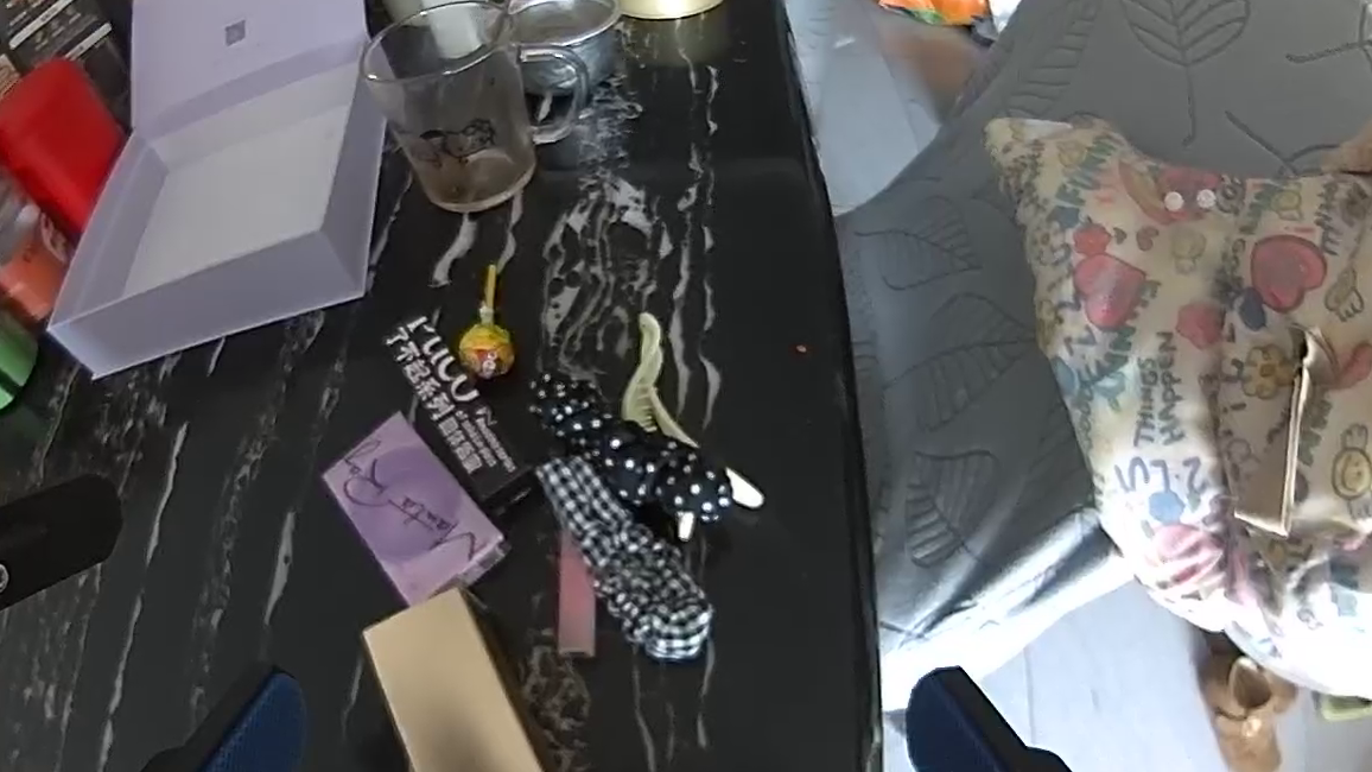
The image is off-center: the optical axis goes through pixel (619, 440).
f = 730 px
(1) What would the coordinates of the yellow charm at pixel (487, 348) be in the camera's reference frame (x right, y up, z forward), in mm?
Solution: (-58, 51, 346)
